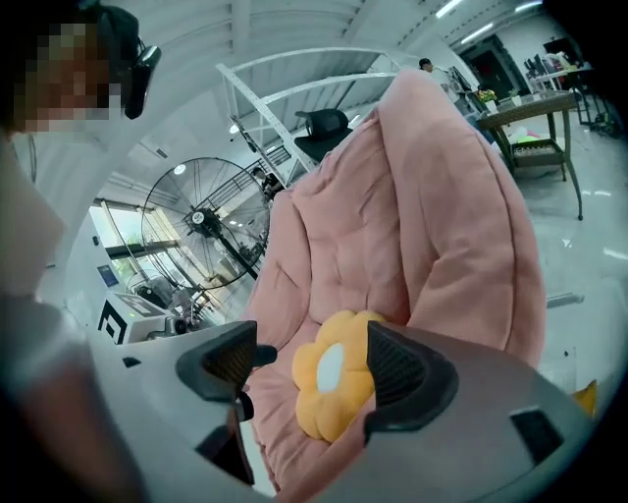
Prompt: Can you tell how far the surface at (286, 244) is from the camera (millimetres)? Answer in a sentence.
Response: Seen from the camera, the surface at (286, 244) lies at a depth of 533mm.

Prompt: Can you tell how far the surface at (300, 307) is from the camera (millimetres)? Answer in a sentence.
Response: Seen from the camera, the surface at (300, 307) lies at a depth of 490mm.

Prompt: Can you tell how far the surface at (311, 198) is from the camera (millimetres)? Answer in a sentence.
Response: Seen from the camera, the surface at (311, 198) lies at a depth of 431mm.

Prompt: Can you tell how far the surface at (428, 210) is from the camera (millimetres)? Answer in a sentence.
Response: Seen from the camera, the surface at (428, 210) lies at a depth of 127mm.

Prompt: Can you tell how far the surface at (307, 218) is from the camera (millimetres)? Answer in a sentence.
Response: Seen from the camera, the surface at (307, 218) lies at a depth of 487mm.

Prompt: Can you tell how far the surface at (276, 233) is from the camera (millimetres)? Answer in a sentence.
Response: Seen from the camera, the surface at (276, 233) lies at a depth of 551mm.

